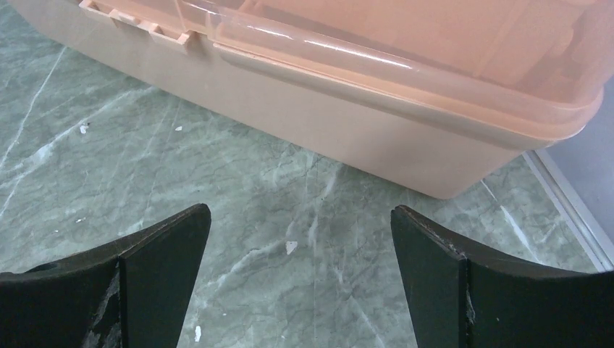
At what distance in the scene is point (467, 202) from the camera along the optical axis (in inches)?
9.03

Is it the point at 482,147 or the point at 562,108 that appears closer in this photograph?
the point at 562,108

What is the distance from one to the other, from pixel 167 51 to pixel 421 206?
0.640 ft

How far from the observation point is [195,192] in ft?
0.75

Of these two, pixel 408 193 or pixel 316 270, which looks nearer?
pixel 316 270

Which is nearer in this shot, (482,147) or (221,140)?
(482,147)

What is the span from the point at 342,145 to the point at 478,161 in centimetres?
8.3

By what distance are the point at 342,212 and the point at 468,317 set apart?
5.76 inches

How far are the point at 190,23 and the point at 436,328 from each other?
163 millimetres

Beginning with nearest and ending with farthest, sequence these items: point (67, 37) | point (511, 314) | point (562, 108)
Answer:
point (511, 314) < point (562, 108) < point (67, 37)

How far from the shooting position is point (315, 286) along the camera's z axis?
0.20 m

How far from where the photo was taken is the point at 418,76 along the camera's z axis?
0.13 m

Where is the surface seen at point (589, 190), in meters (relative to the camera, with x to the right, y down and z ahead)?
(0.223, 0.014, 0.250)

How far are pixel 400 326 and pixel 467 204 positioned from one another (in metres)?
0.10

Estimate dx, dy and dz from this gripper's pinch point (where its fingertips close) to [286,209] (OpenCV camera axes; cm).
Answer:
(-1.3, 0.8, 7.3)

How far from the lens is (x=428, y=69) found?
5.09 inches

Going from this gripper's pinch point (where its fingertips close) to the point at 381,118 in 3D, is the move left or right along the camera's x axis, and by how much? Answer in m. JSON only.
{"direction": "right", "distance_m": 0.042}

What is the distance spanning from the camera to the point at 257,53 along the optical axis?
15.1 centimetres

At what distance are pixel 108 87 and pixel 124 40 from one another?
91 millimetres

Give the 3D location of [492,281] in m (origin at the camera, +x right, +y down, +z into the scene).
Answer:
(0.038, 0.023, 0.066)

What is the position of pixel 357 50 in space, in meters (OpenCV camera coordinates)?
(0.019, -0.052, 0.133)

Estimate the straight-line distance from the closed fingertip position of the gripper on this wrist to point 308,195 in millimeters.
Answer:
78

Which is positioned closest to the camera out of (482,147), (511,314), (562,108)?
(511,314)

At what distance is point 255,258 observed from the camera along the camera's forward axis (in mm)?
205

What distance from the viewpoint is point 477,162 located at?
16.8 cm

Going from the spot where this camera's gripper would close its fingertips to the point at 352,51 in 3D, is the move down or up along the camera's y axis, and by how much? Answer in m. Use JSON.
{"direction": "up", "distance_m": 0.070}

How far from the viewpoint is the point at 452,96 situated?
132 millimetres
